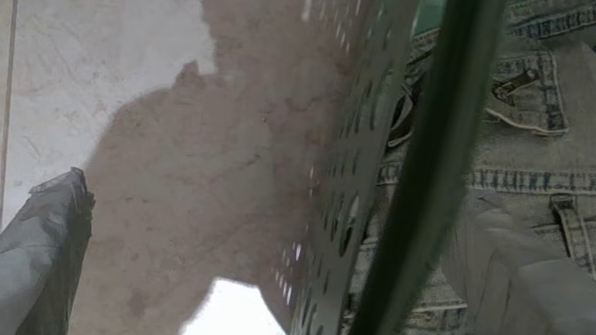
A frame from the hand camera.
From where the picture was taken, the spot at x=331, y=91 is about 0.457 m away.
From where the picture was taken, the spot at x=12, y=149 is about 0.437 m away.
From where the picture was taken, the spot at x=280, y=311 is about 0.451 m away.
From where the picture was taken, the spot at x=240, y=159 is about 0.451 m away.
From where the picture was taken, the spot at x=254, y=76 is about 0.454 m away.
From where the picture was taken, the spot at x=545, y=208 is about 0.355 m away.
